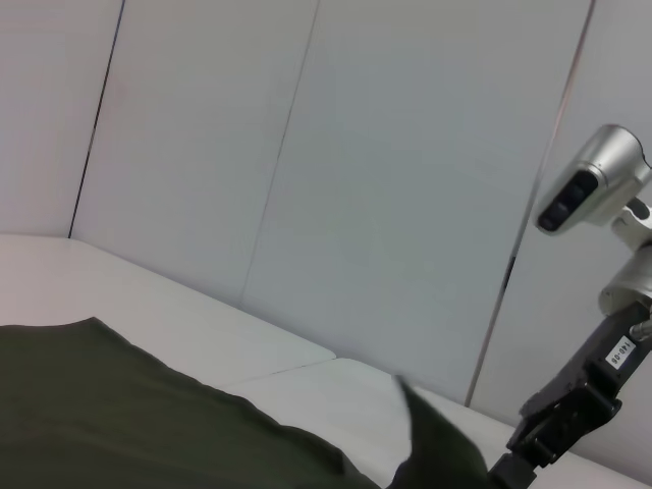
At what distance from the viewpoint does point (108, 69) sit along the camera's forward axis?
3.732 ft

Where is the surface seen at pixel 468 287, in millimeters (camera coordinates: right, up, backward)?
(200, -52, -833)

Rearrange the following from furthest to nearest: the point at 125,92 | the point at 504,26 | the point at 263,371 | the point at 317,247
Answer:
the point at 125,92 > the point at 317,247 > the point at 504,26 > the point at 263,371

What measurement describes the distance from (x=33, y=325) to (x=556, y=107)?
66.7 cm

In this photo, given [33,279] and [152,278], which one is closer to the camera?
[33,279]

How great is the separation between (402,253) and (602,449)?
1.135ft

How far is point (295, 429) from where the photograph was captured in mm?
556

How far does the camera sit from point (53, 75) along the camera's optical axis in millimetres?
1047

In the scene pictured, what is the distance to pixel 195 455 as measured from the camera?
0.475 metres

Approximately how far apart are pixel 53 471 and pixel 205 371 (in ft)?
0.881

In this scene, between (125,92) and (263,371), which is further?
(125,92)

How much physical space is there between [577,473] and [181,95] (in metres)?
0.822

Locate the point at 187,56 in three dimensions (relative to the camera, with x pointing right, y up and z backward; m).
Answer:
(-0.223, 0.329, -1.066)

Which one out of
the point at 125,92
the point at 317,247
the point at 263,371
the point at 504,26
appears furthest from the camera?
the point at 125,92

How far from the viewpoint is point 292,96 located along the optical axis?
3.186ft

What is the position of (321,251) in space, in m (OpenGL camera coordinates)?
(0.004, -0.003, -0.937)

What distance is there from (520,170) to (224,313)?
0.467m

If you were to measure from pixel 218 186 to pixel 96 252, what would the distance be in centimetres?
26.0

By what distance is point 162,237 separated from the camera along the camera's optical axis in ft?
3.545

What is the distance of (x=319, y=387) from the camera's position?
0.723 meters

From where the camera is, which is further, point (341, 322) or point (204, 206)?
point (204, 206)

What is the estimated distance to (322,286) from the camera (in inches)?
36.76

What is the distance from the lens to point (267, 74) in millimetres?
994
